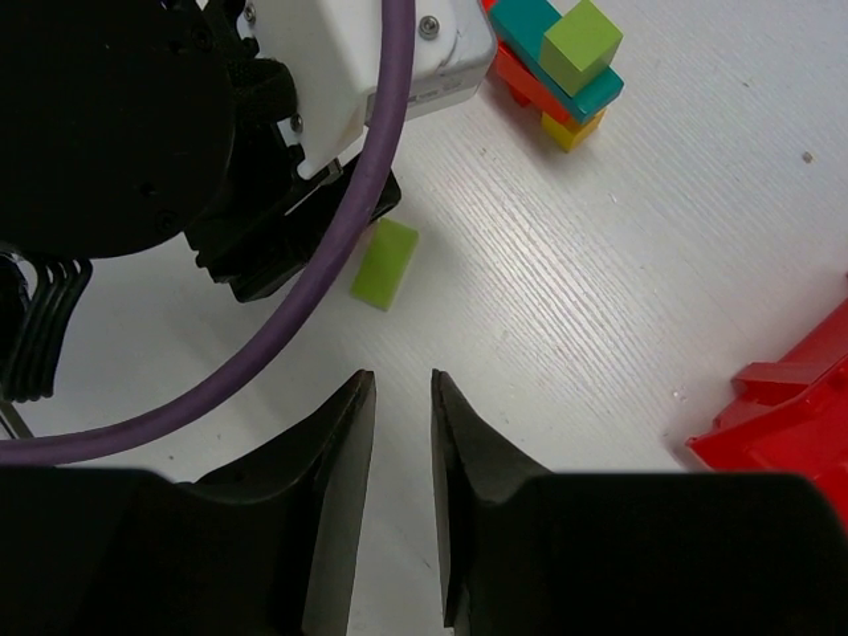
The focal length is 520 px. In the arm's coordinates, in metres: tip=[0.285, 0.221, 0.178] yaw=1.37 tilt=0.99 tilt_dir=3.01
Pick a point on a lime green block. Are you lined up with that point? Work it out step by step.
Lime green block: pixel (581, 45)
Where the gripper would land if lowered straight down: (442, 380)
Gap right in the image ≈ 0.067 m
Gap up in the image ≈ 0.149 m
Image right, in the arm's axes = (cos(yaw), sin(yaw)) = (cos(1.37), sin(1.37)) = (0.199, 0.980)
Image up, in the arm's axes = (-sin(yaw), cos(yaw)) = (-0.980, 0.199)
Move = gap right * image right + gap up * image up = 0.067 * (0.199, 0.980) + 0.149 * (-0.980, 0.199) = (-0.133, 0.095) m
Goal = tip + move = (0.285, 0.221) + (-0.133, 0.095) = (0.152, 0.316) m
Distance to move = sqrt((-0.133)^2 + 0.095^2) = 0.163 m
Lined up (within 0.02 m)? 0.163 >= 0.02, so no
